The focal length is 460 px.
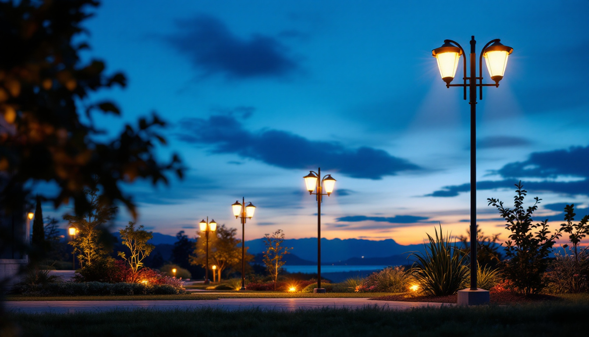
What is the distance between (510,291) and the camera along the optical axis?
11.4 metres

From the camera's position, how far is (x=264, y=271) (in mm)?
71250

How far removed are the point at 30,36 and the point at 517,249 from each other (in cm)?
1113

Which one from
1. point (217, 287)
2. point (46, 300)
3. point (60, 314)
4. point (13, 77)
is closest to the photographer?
point (13, 77)

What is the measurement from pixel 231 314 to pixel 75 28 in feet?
20.1

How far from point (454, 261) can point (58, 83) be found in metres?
10.5

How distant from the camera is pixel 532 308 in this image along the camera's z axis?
7.19m

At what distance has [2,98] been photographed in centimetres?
251

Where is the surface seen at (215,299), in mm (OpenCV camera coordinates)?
(-2321, 3838, 13609)

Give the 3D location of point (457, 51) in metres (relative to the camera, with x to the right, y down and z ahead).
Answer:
(3.52, -2.53, 10.02)

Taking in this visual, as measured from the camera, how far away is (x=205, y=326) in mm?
7047

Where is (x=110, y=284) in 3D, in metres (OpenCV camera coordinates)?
(-6.55, 4.12, 16.50)

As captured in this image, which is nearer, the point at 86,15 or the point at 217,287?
the point at 86,15

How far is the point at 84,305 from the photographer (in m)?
11.5

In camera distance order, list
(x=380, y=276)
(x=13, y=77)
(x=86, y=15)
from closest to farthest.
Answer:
(x=13, y=77) < (x=86, y=15) < (x=380, y=276)

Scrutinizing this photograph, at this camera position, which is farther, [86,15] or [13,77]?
[86,15]

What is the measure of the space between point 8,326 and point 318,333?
14.6 ft

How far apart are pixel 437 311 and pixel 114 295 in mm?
12590

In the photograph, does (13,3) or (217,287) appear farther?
(217,287)

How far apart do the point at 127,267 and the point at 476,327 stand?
16.0m

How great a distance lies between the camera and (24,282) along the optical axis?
15.4 meters

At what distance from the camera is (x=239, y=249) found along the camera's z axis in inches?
1871

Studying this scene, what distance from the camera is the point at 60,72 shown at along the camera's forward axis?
254cm
